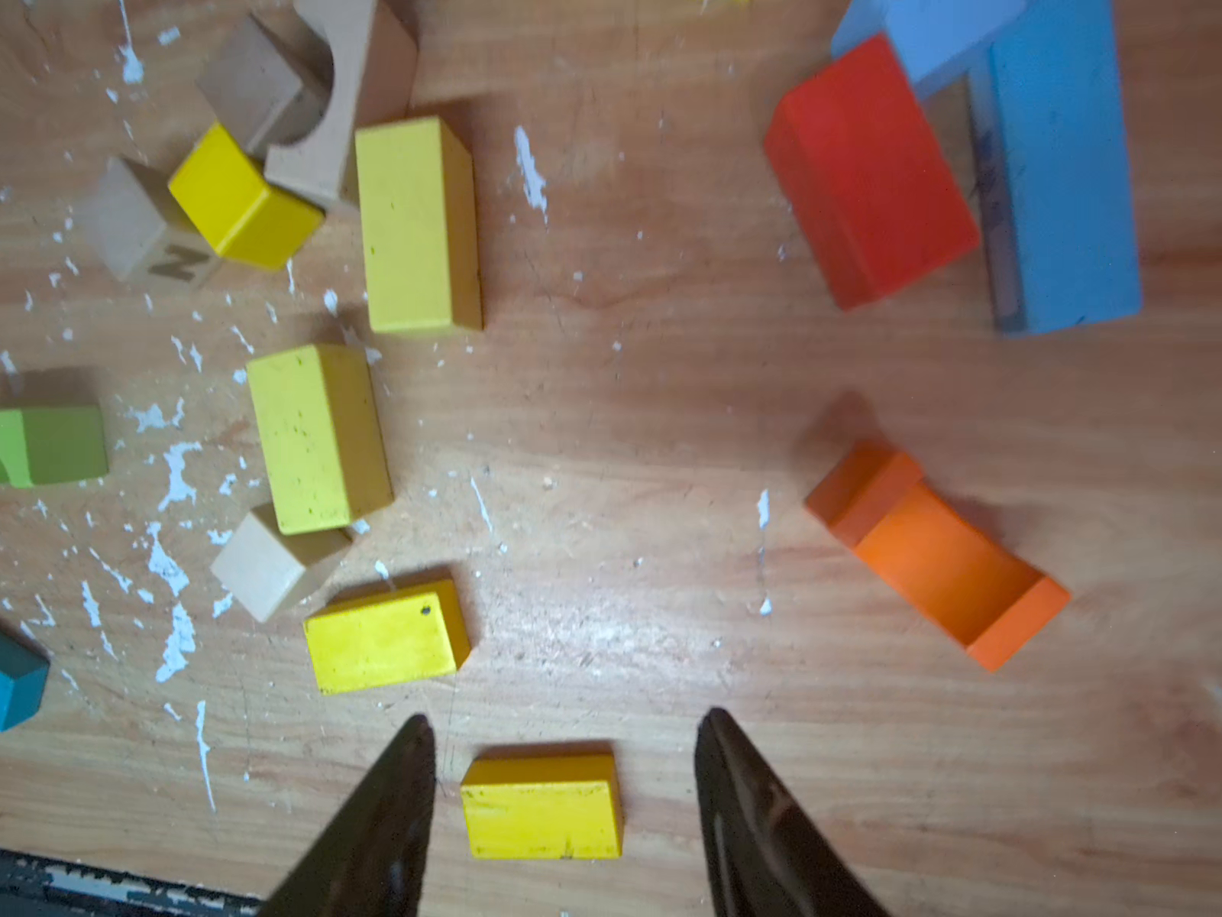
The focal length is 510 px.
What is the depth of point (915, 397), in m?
0.170
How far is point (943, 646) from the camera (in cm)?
17.5
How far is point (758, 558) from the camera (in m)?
0.184
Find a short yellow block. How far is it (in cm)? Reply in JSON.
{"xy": [247, 218], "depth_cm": 17.5}
